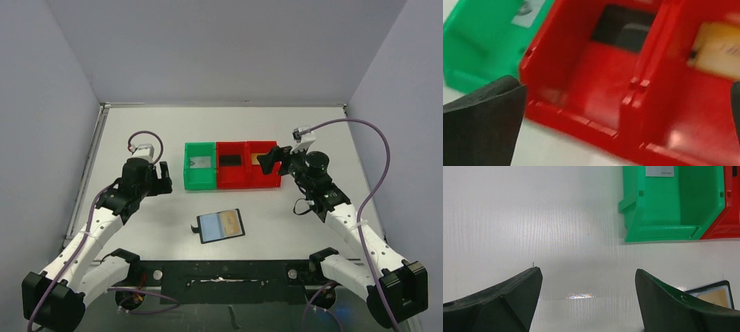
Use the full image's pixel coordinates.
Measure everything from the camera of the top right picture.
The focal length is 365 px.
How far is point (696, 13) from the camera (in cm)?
36.8
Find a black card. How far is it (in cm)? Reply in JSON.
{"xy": [622, 27], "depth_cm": 41.8}
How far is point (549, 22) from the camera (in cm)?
35.6
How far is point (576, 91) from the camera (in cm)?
39.7
